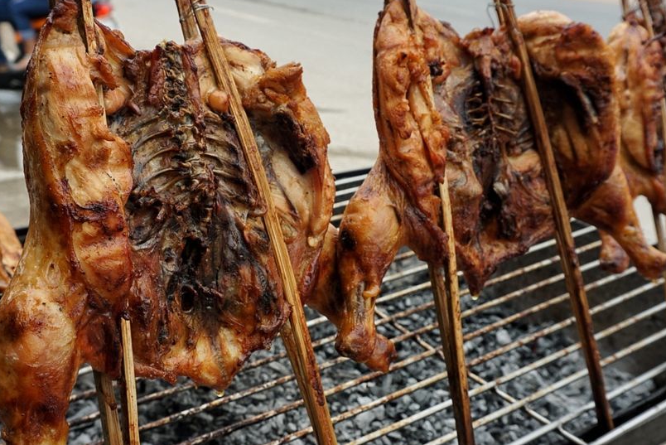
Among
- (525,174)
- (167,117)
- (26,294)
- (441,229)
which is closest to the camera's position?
(26,294)

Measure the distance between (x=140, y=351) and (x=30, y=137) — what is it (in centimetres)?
57

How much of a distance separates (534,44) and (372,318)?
118 centimetres

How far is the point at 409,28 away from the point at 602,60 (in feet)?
2.61

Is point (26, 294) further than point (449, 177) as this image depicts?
No

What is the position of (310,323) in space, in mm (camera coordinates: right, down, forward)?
(-94, 416, 2715)

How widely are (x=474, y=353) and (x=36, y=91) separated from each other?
230 centimetres

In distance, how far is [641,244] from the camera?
8.76 feet

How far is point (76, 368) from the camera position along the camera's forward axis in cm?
149

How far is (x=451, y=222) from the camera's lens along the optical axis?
2096mm

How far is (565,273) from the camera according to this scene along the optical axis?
2299mm

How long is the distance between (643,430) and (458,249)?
0.86 meters

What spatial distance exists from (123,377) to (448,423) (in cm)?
156

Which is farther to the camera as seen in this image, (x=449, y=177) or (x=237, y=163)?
(x=449, y=177)

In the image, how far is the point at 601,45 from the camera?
2357 millimetres

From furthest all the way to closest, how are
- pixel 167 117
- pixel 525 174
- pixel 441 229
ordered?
pixel 525 174 → pixel 441 229 → pixel 167 117

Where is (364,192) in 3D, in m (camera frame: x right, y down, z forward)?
(0.10, -0.09, 2.04)

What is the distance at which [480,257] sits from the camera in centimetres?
241

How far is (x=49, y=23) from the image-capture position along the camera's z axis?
1.44 m

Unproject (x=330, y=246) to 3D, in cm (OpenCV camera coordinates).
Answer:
(-1, 8, 206)

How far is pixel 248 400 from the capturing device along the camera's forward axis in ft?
8.80

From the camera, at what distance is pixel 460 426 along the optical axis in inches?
76.6

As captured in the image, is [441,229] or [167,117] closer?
[167,117]
